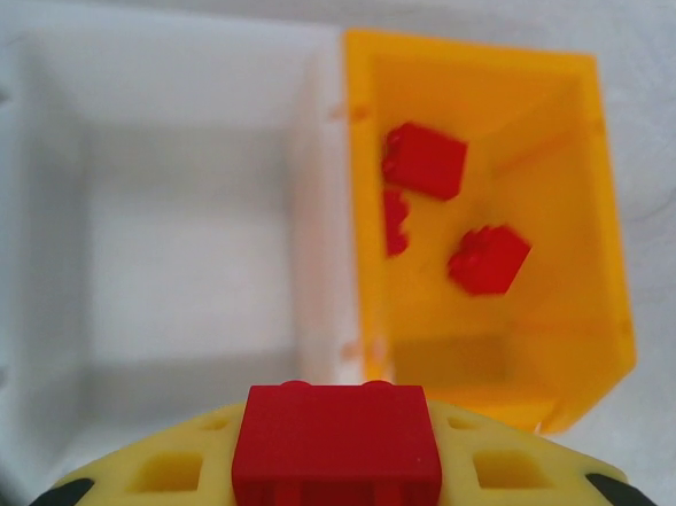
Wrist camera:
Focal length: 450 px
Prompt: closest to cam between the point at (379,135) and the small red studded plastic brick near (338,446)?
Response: the small red studded plastic brick near (338,446)

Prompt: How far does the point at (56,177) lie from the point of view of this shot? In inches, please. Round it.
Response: roughly 7 inches

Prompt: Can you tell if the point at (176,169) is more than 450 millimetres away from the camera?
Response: no

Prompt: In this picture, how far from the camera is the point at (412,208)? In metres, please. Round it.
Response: roughly 0.25 metres

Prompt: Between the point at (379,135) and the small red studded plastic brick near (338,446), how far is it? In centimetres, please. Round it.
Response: roughly 20 centimetres

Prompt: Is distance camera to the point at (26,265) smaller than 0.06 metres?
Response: no

